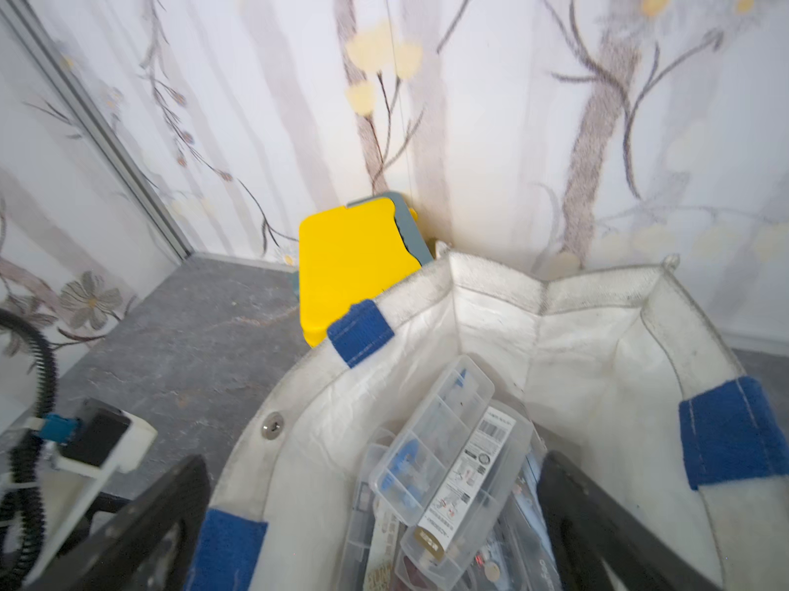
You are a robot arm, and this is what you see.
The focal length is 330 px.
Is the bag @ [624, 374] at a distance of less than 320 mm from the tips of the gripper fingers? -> Yes
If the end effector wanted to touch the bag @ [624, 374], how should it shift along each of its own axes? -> 166 mm right, then 56 mm down, then 108 mm forward
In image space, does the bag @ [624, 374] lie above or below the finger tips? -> Above
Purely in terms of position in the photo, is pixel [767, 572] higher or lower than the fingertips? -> Lower
